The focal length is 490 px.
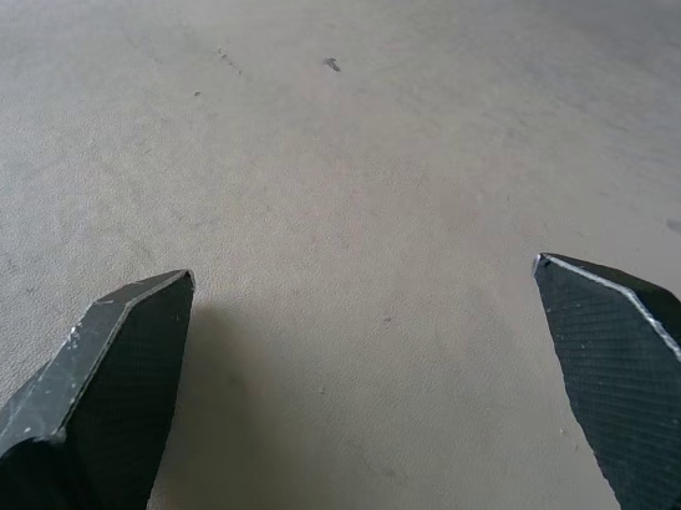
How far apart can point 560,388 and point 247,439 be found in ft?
0.225

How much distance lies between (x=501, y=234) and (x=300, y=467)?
0.283ft

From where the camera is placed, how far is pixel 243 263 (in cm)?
11.6

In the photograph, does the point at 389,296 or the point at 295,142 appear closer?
the point at 389,296

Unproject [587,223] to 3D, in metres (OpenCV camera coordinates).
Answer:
(0.076, -0.010, 0.153)

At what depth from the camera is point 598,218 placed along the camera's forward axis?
0.156m

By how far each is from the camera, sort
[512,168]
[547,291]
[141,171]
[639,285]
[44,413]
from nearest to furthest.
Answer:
[44,413], [639,285], [547,291], [141,171], [512,168]

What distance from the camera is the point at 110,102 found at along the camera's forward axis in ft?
0.478

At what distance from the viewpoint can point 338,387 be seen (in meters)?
0.099

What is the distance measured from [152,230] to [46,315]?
3.1cm

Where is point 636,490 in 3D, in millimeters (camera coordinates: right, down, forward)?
(43, 34, 72)

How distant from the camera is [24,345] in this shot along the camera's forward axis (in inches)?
3.63

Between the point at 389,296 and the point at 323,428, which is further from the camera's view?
the point at 389,296

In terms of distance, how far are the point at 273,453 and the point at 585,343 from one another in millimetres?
59

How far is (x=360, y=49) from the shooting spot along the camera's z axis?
19.8cm

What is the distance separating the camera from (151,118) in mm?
144

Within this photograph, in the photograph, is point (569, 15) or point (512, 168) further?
point (569, 15)

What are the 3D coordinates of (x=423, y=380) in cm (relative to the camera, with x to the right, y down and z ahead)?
(1.8, 2.6, 10.4)

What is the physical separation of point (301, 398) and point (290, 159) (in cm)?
7.4

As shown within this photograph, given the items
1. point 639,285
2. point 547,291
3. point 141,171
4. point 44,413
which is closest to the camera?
point 44,413

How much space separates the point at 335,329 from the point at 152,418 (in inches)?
1.74

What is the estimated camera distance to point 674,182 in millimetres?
180

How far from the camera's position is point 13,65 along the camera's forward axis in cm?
14.9
